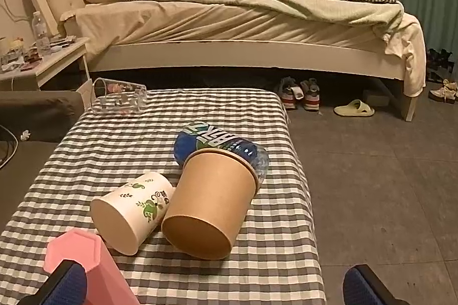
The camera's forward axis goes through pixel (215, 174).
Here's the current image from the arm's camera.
<question>Estimate the offset from the camera to the brown paper cup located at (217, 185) in millimetres, expressed along x right, y forward, z up.</question>
<answer>(2, 300, -10)</answer>
